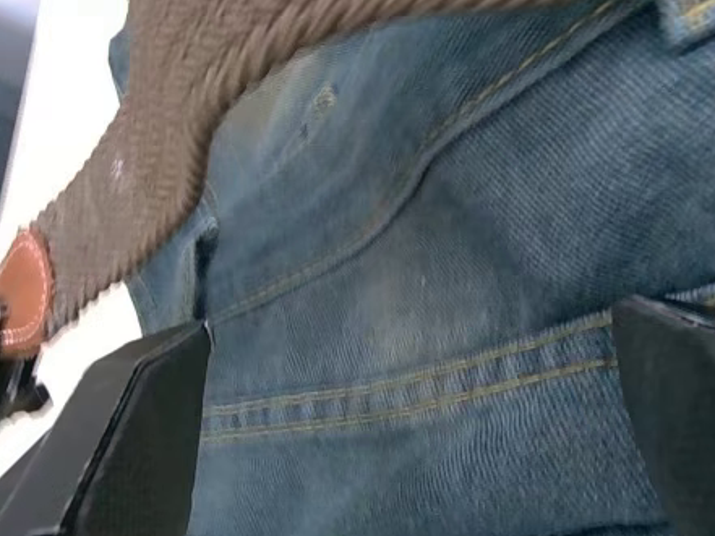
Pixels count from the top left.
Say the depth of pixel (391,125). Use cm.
15.3 centimetres
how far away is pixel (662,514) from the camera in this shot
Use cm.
9.7 centimetres
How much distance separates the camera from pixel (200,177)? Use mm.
101 millimetres
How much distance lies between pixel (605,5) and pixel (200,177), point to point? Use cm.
7.2 centimetres
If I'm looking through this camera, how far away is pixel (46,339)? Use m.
0.151 metres
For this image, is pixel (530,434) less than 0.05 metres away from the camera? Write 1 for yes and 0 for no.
0
